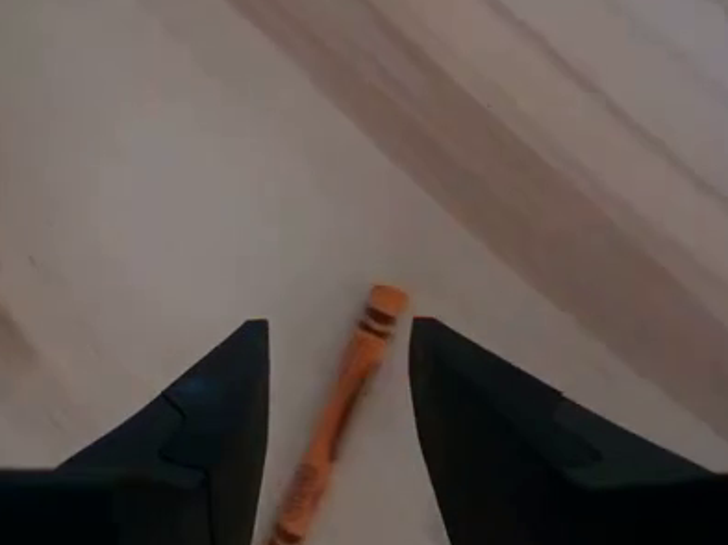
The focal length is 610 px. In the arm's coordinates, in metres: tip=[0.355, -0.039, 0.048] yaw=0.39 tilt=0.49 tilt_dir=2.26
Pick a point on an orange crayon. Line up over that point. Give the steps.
Orange crayon: at (388, 299)
Going straight down, the gripper lands at: (354, 326)
Error right in the image ~ 0.010 m
Error up in the image ~ 0.008 m
Image right, in the arm's axes = (cos(yaw), sin(yaw)) = (cos(0.39), sin(0.39)) = (0.925, 0.380)
Image up, in the arm's axes = (-sin(yaw), cos(yaw)) = (-0.380, 0.925)
Move = error right * image right + error up * image up = 0.010 * (0.925, 0.380) + 0.008 * (-0.380, 0.925) = (0.006, 0.011) m
Target = tip + move = (0.355, -0.039) + (0.006, 0.011) = (0.361, -0.028) m
Distance to move = sqrt(0.006**2 + 0.011**2) = 0.013 m
Lined up to begin with (within 0.02 m)? 0.013 < 0.02, so yes
